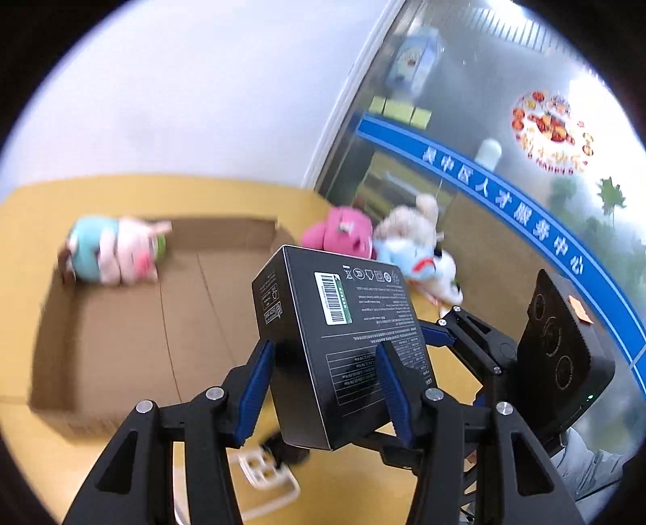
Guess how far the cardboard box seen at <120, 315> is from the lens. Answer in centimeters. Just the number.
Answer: 27.1
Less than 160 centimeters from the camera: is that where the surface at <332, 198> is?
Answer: Yep.
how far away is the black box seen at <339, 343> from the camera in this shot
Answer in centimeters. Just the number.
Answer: 11.4
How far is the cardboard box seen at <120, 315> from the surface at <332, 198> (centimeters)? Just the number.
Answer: 103.5
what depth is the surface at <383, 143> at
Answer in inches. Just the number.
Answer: 34.6
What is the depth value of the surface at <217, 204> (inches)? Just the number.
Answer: 26.1
